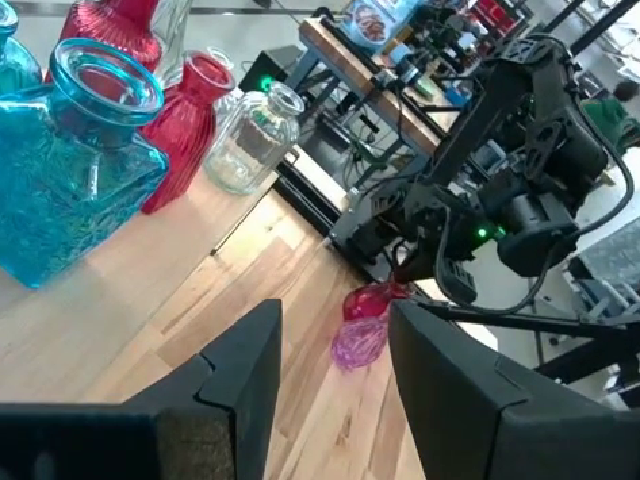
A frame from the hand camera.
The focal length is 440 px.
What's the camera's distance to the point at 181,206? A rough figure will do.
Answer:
35 centimetres from the camera.
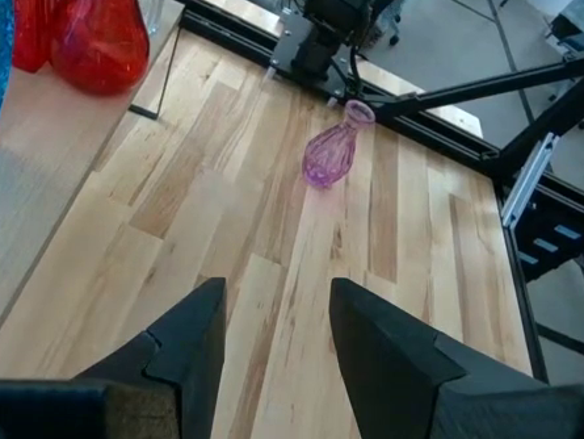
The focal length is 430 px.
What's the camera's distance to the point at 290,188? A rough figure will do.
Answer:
53 centimetres from the camera.
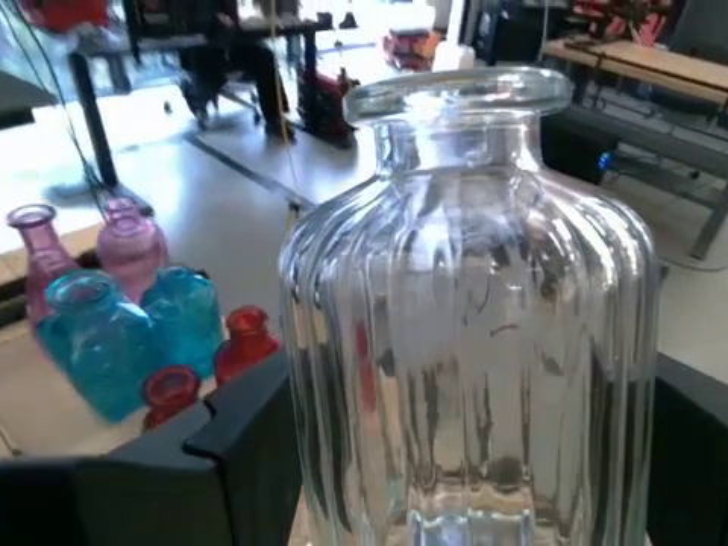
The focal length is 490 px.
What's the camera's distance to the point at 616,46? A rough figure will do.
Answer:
272 centimetres from the camera.
